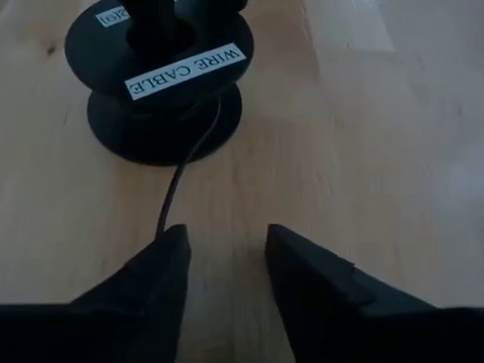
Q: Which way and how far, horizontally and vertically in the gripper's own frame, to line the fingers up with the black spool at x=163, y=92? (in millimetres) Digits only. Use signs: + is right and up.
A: (-20, 47)
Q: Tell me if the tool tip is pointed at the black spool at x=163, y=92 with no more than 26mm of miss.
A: No.
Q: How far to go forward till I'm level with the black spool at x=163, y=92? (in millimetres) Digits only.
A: 9
